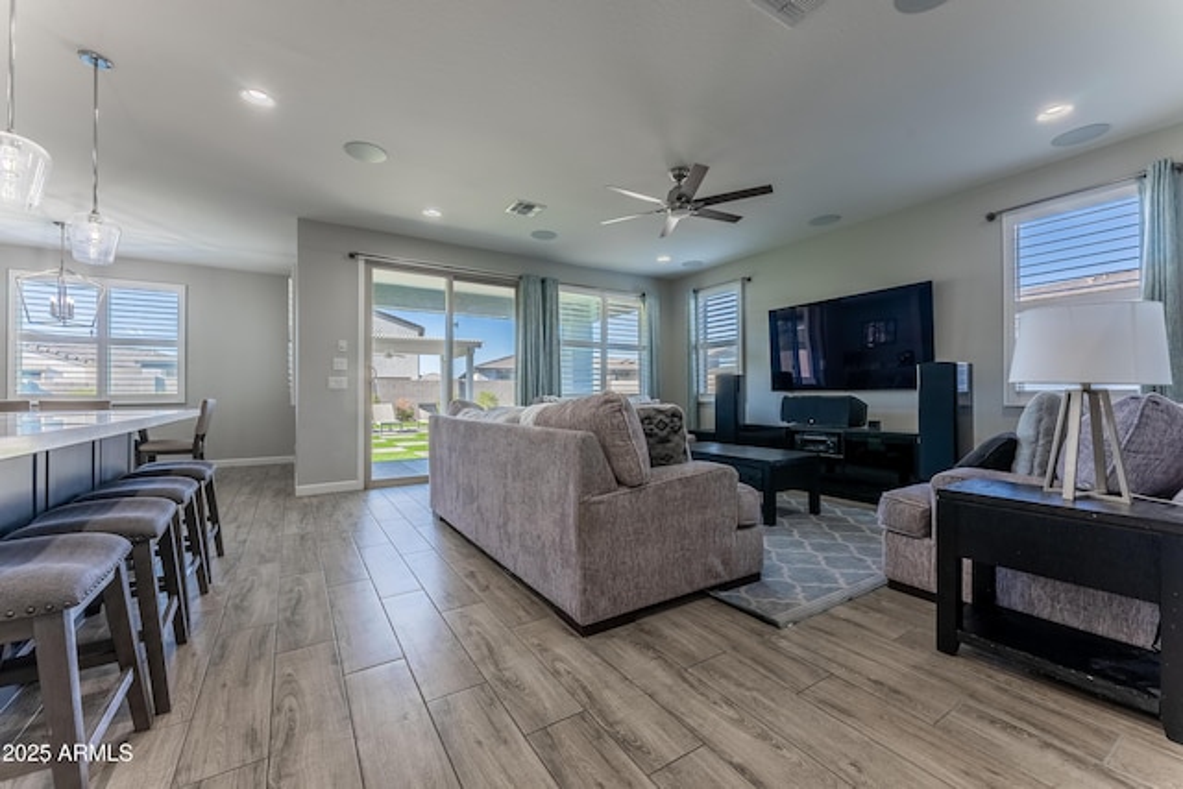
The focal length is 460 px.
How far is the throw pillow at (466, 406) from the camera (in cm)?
383.8
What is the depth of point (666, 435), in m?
2.297
